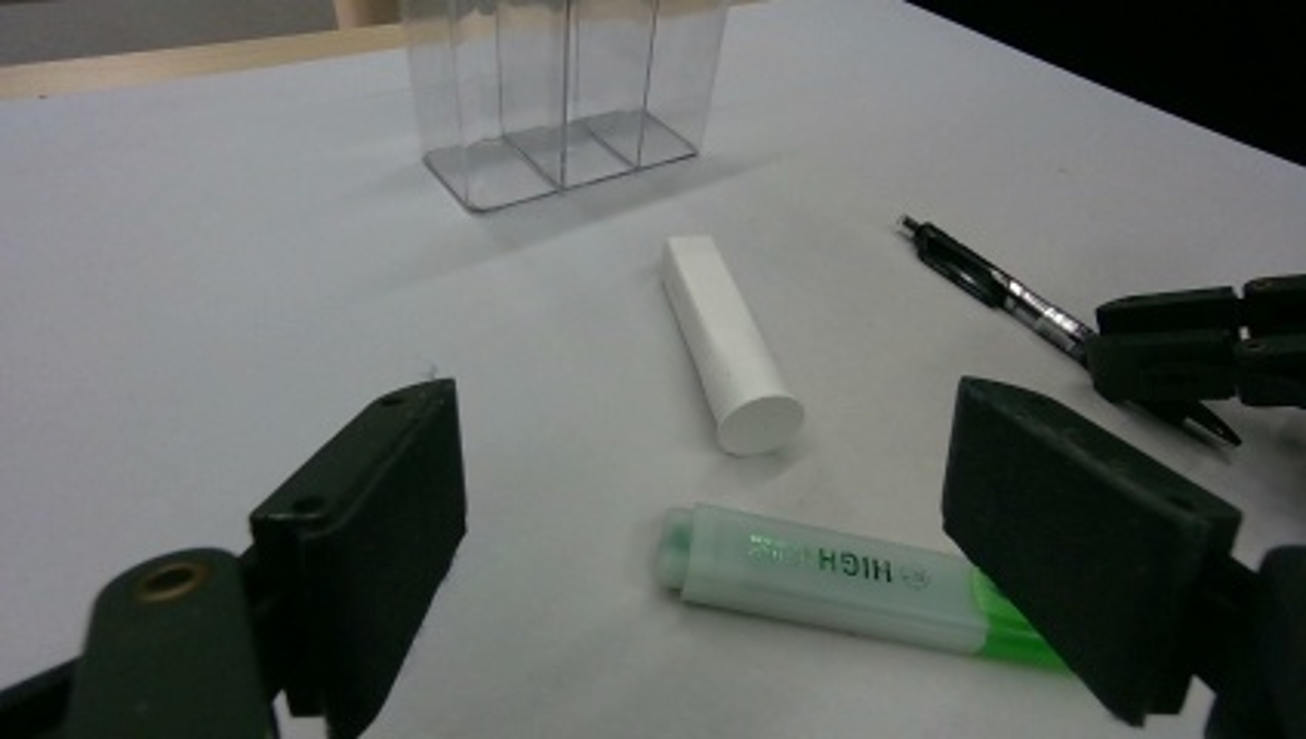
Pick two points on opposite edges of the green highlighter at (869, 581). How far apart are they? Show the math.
Actual size ≈ 2.5 cm
Opposite edges: (859, 636), (877, 539)
Apparent size = √((877 - 859)² + (636 - 539)²) = 99 px
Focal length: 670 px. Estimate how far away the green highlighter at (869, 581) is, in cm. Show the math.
Depth = focal length × actual size / apparent size = 670 × 2.5 / 99 = 16.9 cm
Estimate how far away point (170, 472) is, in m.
0.180
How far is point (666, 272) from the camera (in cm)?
24.9
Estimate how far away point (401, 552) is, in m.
0.075
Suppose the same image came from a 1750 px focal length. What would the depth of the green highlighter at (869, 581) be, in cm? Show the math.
Depth = focal length × actual size / apparent size = 1750 × 2.5 / 99 = 44.2 cm
